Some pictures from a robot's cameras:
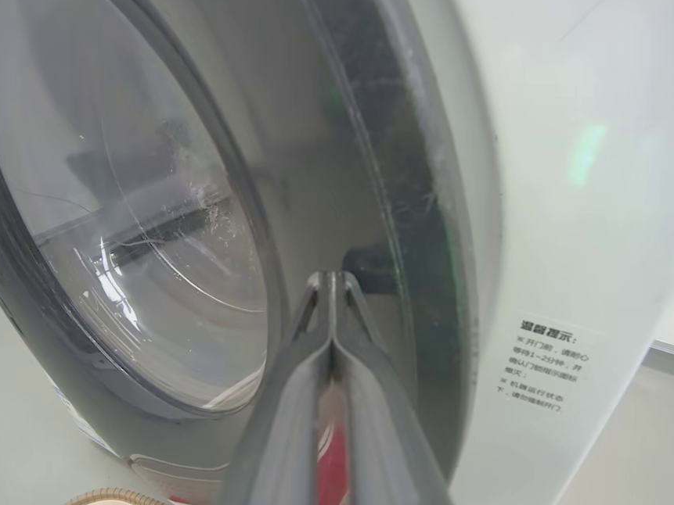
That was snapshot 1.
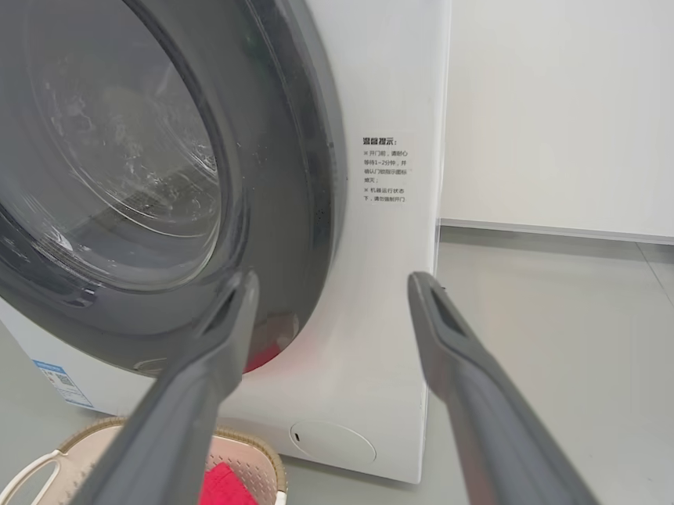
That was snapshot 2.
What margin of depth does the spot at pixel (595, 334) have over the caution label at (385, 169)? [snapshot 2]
0.432 m
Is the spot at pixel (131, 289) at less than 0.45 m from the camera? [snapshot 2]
Yes
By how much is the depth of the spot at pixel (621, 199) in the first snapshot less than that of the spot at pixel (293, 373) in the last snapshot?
0.274 m
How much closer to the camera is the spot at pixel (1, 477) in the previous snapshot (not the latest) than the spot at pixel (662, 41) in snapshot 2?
0.102 m
